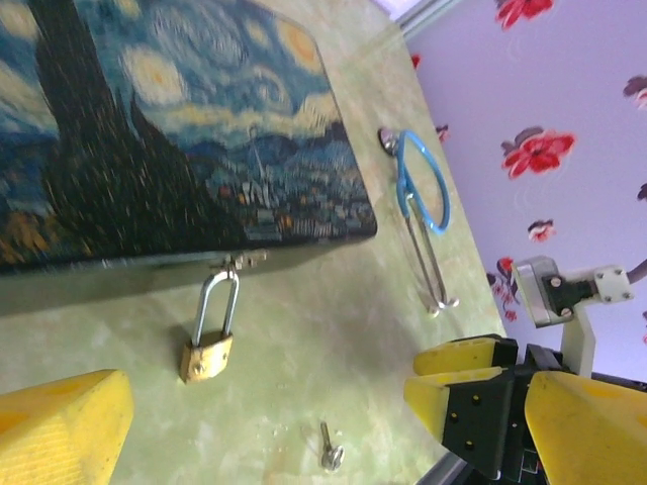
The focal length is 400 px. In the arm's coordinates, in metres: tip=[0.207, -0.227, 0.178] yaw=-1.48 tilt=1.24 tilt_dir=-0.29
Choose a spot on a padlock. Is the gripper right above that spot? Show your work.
Padlock: at (205, 356)
Where the gripper would land: (78, 423)
Gap right in the picture ≈ 0.049 m
Gap up in the picture ≈ 0.040 m
Picture right, in the arm's axes = (cos(yaw), sin(yaw)) = (cos(-1.48), sin(-1.48)) = (0.091, -0.996)
Picture up, in the arm's axes = (-sin(yaw), cos(yaw)) = (0.996, 0.091)
Move = gap right × picture right + gap up × picture up = 0.049 × (0.091, -0.996) + 0.040 × (0.996, 0.091) = (0.044, -0.045) m
New position = tip + move = (0.207, -0.227) + (0.044, -0.045) = (0.251, -0.272) m
Length of the move = √(0.044² + (-0.045)²) = 0.063 m
Lined up (within 0.02 m)? 0.063 ≥ 0.02, so no
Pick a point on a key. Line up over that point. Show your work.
Key: at (334, 455)
Where the gripper would land: (78, 423)
Gap right in the picture ≈ 0.185 m
Gap up in the picture ≈ -0.003 m
Picture right, in the arm's axes = (cos(yaw), sin(yaw)) = (cos(-1.48), sin(-1.48)) = (0.091, -0.996)
Picture up, in the arm's axes = (-sin(yaw), cos(yaw)) = (0.996, 0.091)
Move = gap right × picture right + gap up × picture up = 0.185 × (0.091, -0.996) + (-0.003) × (0.996, 0.091) = (0.014, -0.185) m
New position = tip + move = (0.207, -0.227) + (0.014, -0.185) = (0.221, -0.412) m
Length of the move = √(0.014² + (-0.185)²) = 0.186 m
Lined up before moving (within 0.02 m)? 0.186 ≥ 0.02, so no
